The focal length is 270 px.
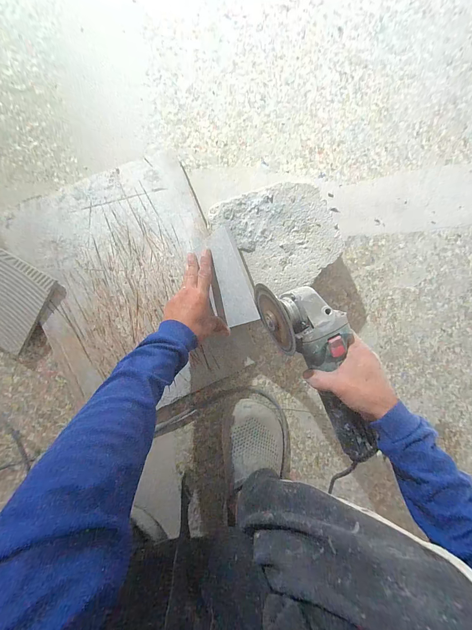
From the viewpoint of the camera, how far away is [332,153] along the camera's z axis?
0.55 meters

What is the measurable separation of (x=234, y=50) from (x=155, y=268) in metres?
0.44

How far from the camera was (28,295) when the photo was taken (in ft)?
1.51

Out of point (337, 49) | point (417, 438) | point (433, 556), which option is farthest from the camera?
point (337, 49)

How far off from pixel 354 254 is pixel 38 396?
2.182 ft

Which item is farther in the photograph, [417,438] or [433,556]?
[417,438]

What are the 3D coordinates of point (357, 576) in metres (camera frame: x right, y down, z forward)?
(0.082, 0.178, 0.186)

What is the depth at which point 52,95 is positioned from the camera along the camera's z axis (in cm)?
48.5

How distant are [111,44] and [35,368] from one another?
1.961 ft

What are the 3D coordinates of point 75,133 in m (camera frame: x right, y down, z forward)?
(-0.288, -0.325, 0.491)

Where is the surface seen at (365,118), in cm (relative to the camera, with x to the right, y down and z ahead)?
(26.3, -39.8, 55.4)

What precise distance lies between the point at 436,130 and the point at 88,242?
0.73 m

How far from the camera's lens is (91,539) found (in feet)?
0.80

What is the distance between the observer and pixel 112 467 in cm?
27.4

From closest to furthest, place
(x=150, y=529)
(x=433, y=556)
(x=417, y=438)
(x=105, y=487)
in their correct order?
(x=433, y=556)
(x=105, y=487)
(x=417, y=438)
(x=150, y=529)

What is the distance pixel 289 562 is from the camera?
23.3 cm

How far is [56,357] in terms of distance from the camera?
49.0 cm

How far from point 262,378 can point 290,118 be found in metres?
0.51

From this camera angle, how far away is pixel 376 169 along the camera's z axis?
56.0cm

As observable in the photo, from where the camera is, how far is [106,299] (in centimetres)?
48.7

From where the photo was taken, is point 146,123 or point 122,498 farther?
point 146,123

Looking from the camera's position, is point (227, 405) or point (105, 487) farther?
point (227, 405)

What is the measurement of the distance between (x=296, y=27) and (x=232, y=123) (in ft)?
0.75
